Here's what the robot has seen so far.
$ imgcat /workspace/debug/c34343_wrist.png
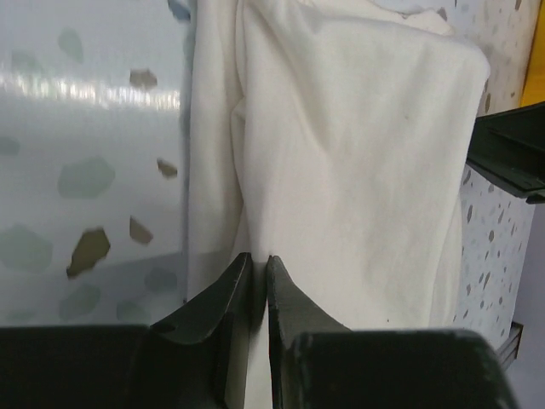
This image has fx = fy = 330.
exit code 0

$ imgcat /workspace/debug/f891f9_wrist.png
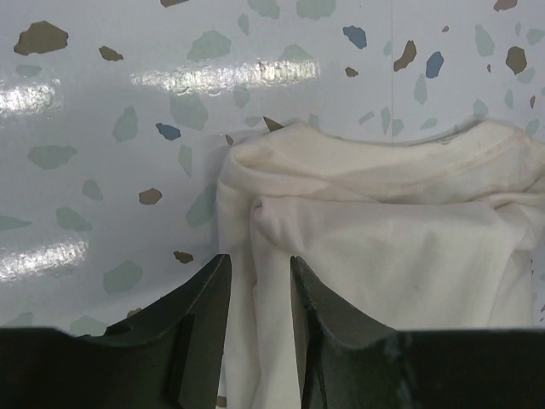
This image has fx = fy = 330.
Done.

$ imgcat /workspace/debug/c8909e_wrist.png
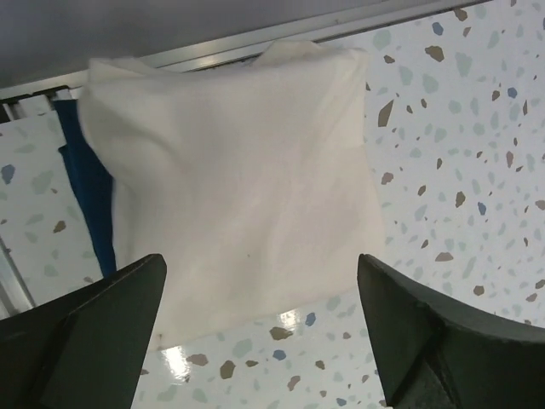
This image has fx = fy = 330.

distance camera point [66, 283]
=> Judging by eye, point [66, 283] is 29.0 cm from the camera.
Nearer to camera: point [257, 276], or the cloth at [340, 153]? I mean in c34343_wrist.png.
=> Depth-wise, of point [257, 276] and the cloth at [340, 153], the nearer is point [257, 276].
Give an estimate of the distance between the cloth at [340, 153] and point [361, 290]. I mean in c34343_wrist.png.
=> In the real scene, the cloth at [340, 153] and point [361, 290] are separated by 8.4 cm, point to point.
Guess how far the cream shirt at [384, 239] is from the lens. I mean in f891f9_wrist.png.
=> Judging by eye, the cream shirt at [384, 239] is 16.0 cm from the camera.
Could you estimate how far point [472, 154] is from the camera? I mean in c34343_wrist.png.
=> The distance between the lens and point [472, 154] is 24.9 cm.
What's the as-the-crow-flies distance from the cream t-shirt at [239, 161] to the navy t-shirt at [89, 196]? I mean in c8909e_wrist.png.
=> As the crow flies, the cream t-shirt at [239, 161] to the navy t-shirt at [89, 196] is 12.0 cm.
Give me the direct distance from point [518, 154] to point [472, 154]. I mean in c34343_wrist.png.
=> Point [472, 154] lies at a distance from point [518, 154] of about 3.1 cm.
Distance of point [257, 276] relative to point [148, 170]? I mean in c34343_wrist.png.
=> A straight line from point [148, 170] to point [257, 276] would be 6.3 cm long.
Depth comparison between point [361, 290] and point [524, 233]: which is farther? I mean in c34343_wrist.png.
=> Between point [361, 290] and point [524, 233], the greater distance from the camera belongs to point [524, 233].
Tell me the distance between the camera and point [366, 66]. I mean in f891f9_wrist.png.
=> The distance between the camera and point [366, 66] comes out to 18.0 cm.
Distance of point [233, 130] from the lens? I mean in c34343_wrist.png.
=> Seen from the camera, point [233, 130] lies at a depth of 14.7 cm.
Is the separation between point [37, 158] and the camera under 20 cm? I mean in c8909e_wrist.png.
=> no
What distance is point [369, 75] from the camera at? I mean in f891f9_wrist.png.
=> The z-distance from the camera to point [369, 75] is 18.2 cm.
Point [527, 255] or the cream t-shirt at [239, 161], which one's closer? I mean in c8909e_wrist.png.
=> Of point [527, 255] and the cream t-shirt at [239, 161], the one nearer the lens is the cream t-shirt at [239, 161].
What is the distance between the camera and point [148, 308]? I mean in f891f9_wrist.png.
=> Point [148, 308] lies at roughly 8.7 cm from the camera.
